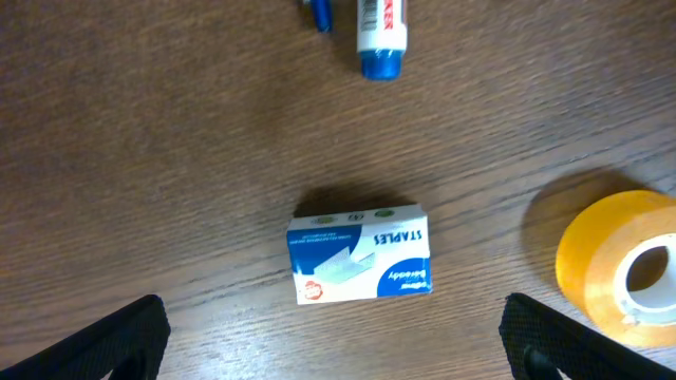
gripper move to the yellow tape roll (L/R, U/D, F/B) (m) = 0.099 to the right; 0.010 up; 0.029 forward
